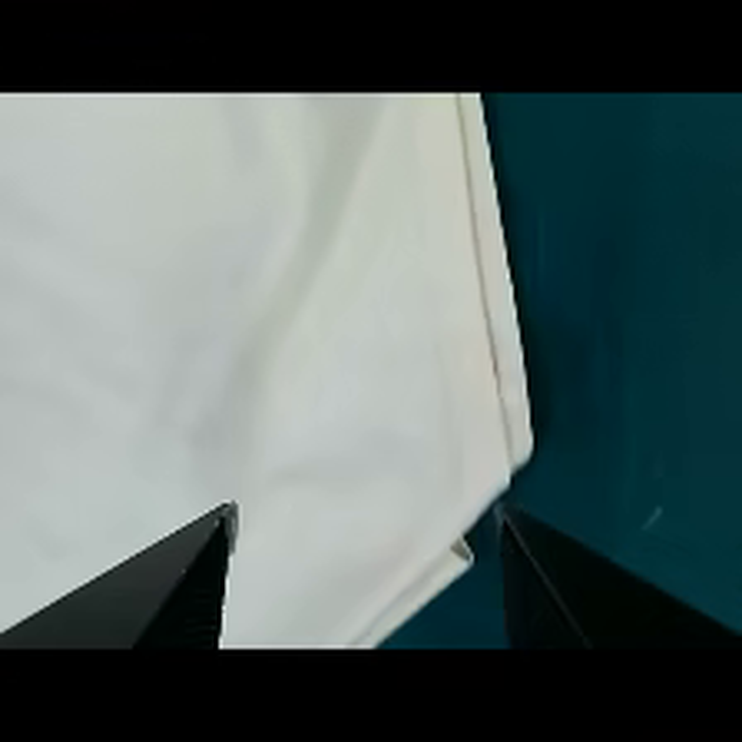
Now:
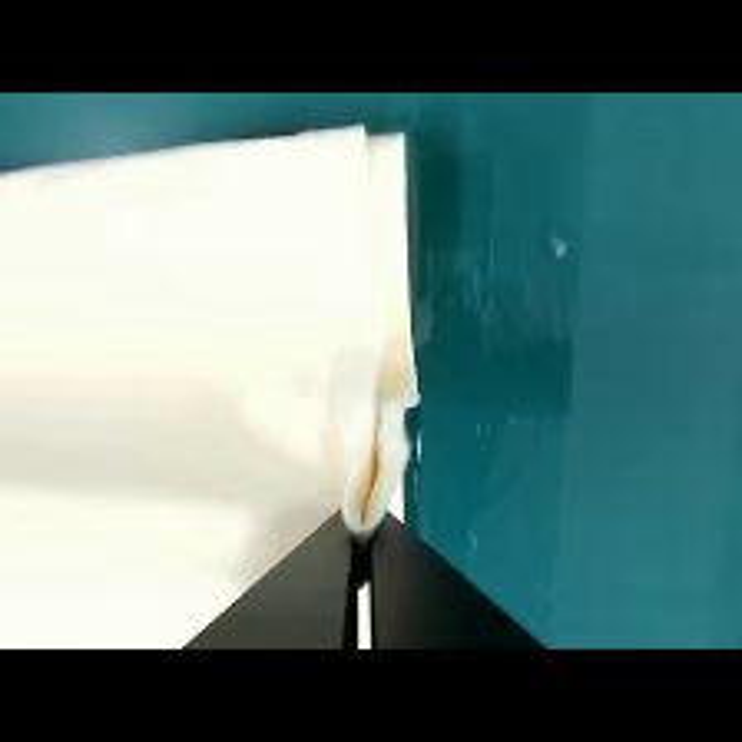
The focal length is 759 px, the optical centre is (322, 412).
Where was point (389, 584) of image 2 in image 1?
on the gripper
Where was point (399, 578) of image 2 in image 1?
on the gripper
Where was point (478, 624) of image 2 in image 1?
on the gripper
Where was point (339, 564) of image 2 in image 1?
on the gripper
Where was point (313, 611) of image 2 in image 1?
on the gripper
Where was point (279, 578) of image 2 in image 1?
on the gripper
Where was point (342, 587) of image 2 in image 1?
on the gripper
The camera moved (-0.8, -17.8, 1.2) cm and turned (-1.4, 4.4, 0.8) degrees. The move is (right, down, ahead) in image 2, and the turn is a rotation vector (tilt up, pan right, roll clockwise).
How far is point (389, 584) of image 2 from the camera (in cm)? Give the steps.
Same point in image 1: it moves with the camera, so can't triangulate
Estimated depth ~ 12.8 cm
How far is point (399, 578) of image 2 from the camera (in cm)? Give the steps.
Same point in image 1: it moves with the camera, so can't triangulate
Estimated depth ~ 13.0 cm
